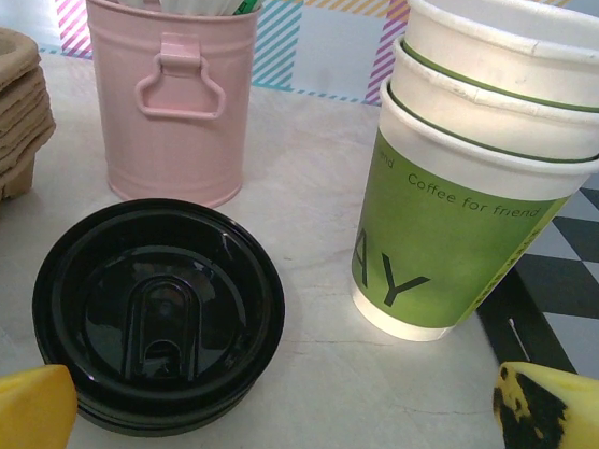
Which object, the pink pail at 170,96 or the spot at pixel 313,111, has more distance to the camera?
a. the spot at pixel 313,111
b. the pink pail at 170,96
a
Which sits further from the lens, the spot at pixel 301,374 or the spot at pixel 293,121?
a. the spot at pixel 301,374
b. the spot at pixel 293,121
b
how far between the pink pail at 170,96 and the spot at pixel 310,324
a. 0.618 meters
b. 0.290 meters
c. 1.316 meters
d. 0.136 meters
d
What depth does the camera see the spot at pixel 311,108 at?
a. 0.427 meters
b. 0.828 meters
a
